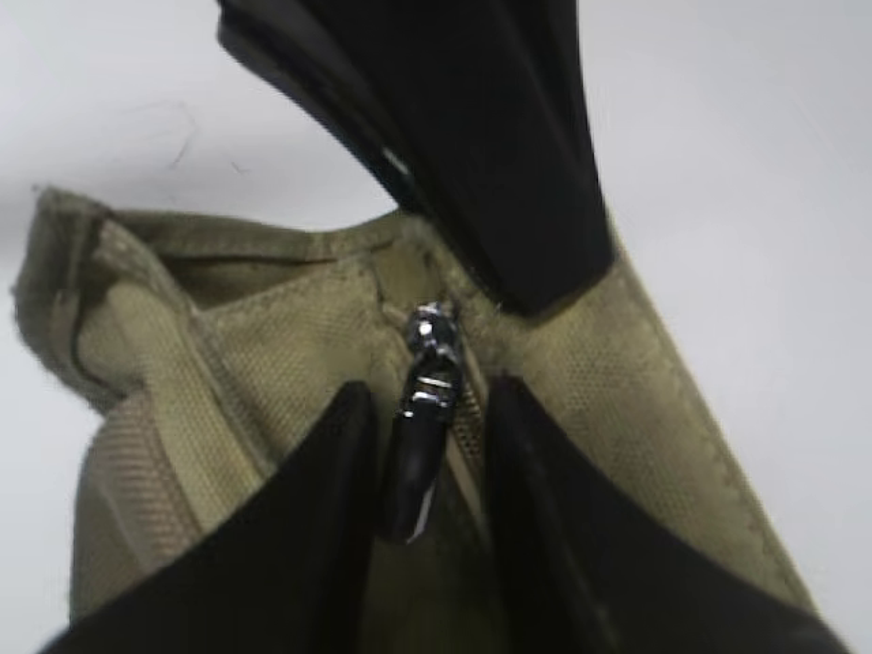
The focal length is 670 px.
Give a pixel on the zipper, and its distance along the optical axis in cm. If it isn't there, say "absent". column 433, row 357, 13.1 centimeters
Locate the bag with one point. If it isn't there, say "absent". column 274, row 354
